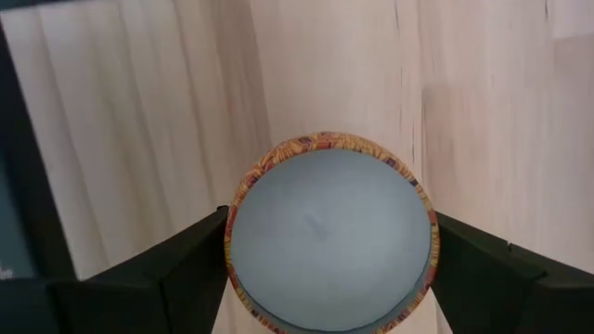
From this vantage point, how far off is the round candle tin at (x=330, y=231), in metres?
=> The depth is 0.089 metres.
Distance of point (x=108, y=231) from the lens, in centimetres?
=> Depth: 23.0 centimetres.
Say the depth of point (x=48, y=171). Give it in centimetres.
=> Approximately 22.1 centimetres.
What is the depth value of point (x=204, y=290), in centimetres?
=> Close to 7.7 centimetres.
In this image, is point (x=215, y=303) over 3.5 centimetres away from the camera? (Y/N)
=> Y
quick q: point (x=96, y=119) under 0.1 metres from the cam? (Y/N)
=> N
